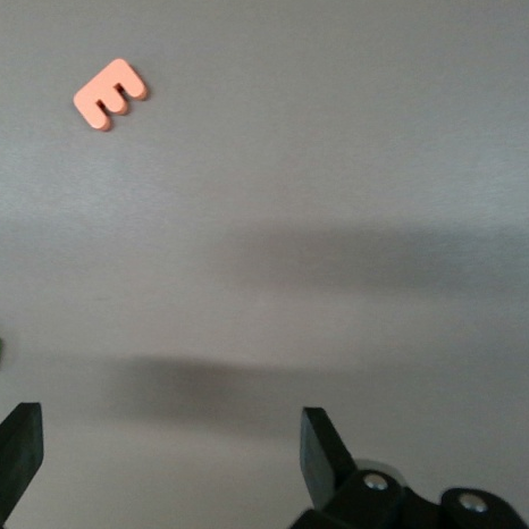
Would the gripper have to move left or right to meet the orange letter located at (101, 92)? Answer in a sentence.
For alignment with the orange letter located at (101, 92), the direction of travel is left.
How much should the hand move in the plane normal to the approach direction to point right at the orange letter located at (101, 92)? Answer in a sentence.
The gripper should go 37 mm to the left and 138 mm up.
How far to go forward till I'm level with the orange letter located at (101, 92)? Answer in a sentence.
The forward offset of the orange letter located at (101, 92) from the gripper's fingertips along the tool axis is 57 mm.
